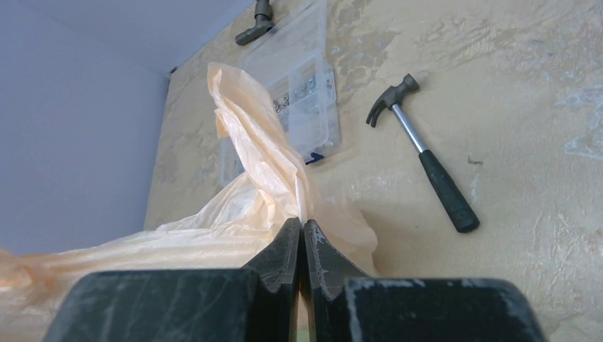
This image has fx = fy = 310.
how far is the hand from the plastic bag at column 218, row 238 at the finger tips
Reply in plain English.
Close to 5.2 cm.
